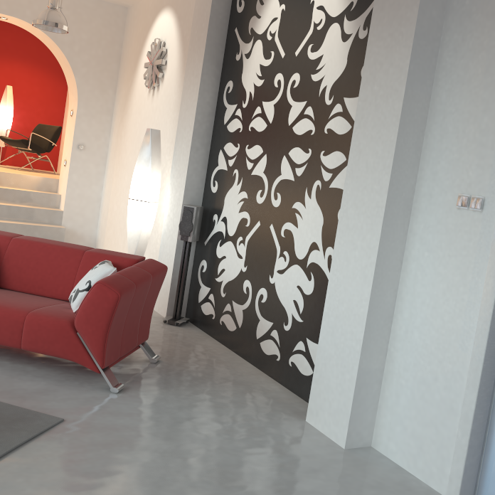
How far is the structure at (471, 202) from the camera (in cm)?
325.4
